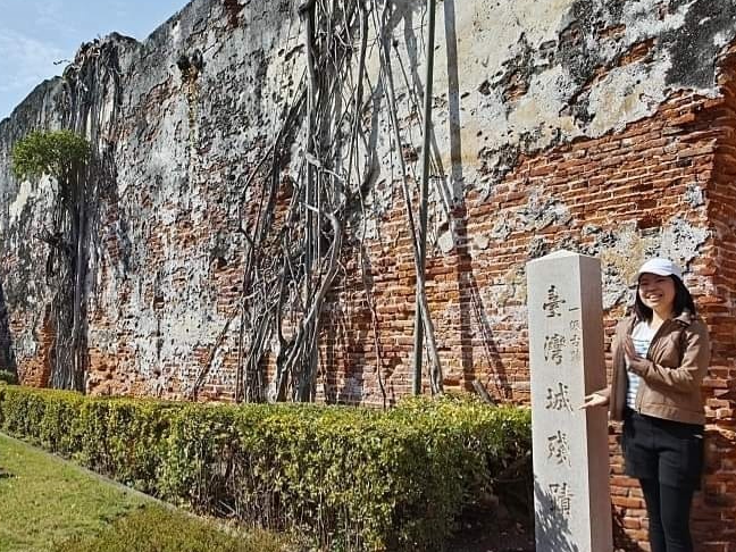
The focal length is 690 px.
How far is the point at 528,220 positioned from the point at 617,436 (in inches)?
66.5

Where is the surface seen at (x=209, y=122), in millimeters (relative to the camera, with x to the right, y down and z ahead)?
(-2069, -1994, 9059)

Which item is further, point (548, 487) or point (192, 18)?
point (192, 18)

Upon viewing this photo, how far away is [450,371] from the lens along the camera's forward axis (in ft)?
18.4

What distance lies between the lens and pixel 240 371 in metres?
7.79

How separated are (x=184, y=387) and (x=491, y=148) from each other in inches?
207

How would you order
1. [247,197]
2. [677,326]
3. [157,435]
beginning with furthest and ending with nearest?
[247,197] → [157,435] → [677,326]

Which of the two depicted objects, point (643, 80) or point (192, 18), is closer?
point (643, 80)

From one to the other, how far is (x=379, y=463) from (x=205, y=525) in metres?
0.98

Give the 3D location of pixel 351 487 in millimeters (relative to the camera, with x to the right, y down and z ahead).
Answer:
(-94, 1201, 3852)

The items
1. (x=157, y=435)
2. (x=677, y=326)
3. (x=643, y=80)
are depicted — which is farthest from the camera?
(x=157, y=435)

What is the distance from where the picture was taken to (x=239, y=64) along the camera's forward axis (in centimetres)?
864

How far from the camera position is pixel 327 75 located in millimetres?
7275

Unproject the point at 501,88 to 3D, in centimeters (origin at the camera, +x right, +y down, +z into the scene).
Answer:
(103, -145, 553)

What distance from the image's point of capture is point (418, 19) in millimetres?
6365

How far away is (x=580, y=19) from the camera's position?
5015mm

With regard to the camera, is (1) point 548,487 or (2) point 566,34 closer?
(1) point 548,487

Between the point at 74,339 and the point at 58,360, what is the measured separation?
822 mm

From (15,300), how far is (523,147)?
13.0 m

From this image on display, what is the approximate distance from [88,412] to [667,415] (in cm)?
582

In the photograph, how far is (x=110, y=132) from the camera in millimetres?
11528

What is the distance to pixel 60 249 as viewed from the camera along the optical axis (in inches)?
498

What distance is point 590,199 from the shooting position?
4822 mm
